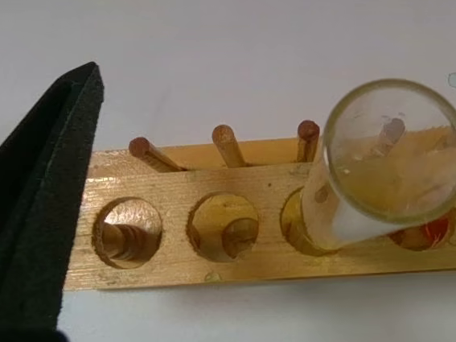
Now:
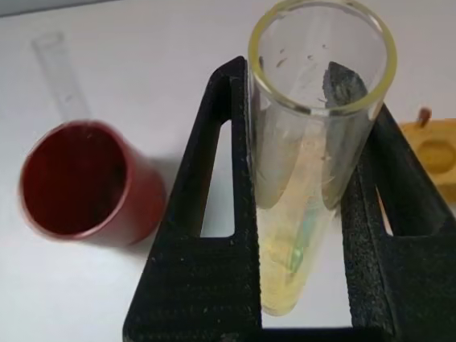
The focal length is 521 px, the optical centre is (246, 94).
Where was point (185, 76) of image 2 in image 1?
out of view
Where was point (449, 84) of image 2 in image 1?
[371, 75]
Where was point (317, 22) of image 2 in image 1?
moved
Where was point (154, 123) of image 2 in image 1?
out of view
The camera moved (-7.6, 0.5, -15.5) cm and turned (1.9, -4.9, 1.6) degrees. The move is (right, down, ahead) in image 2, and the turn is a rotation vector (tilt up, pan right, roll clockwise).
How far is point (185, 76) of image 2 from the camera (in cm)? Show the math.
In image 1: out of view, so can't triangulate
Depth by eye ≈ 46.4 cm
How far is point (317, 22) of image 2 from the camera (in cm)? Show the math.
In image 1: it moved, so can't triangulate
Depth by eye ≈ 10.1 cm
